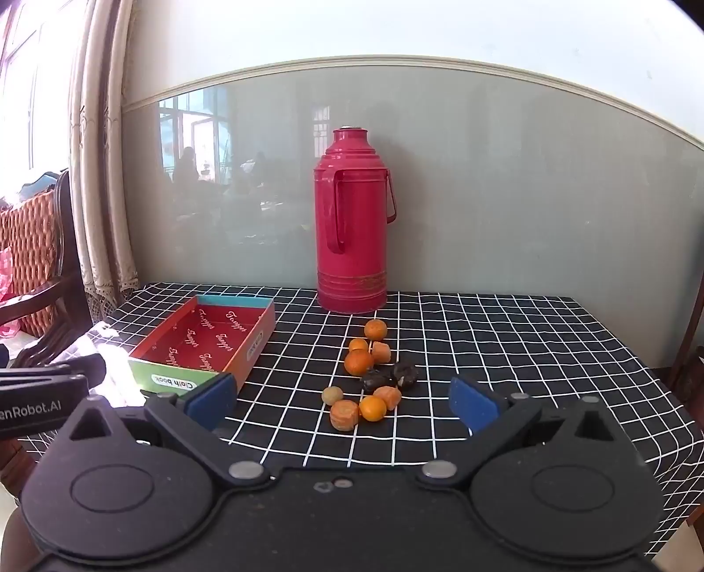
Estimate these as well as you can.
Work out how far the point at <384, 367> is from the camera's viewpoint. That's 48.5 cm.
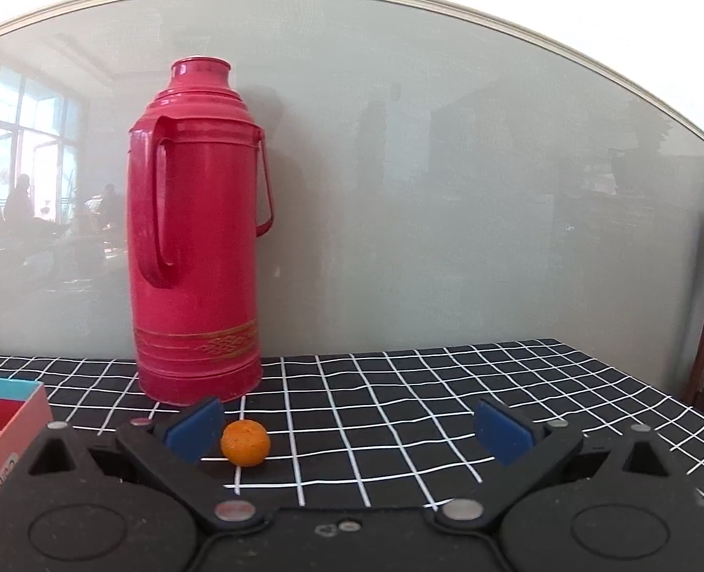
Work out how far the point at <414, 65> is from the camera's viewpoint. That's 49.4 cm.
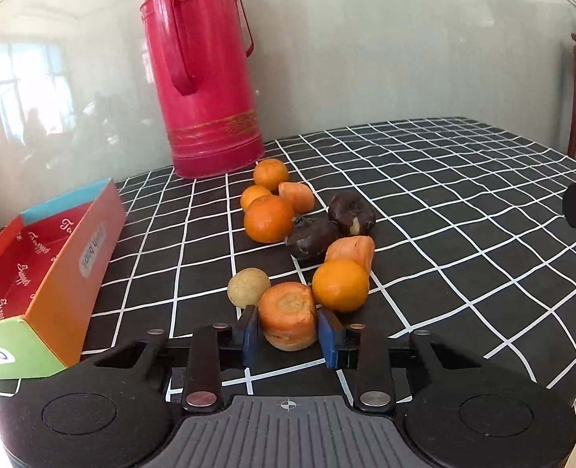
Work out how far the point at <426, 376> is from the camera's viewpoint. That's 6.8 cm.
